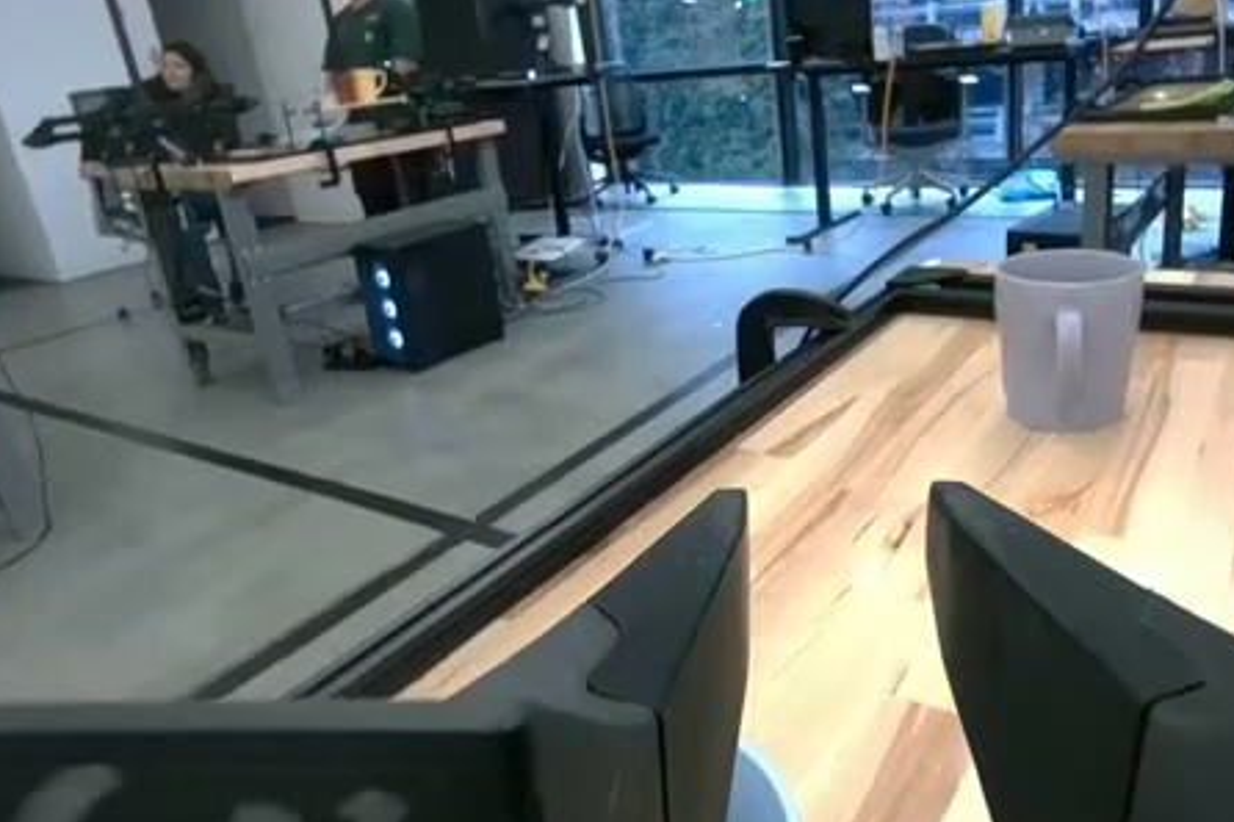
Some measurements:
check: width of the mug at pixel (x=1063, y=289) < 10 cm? yes
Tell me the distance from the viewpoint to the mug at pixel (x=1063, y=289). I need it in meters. Approximately 0.537 m.
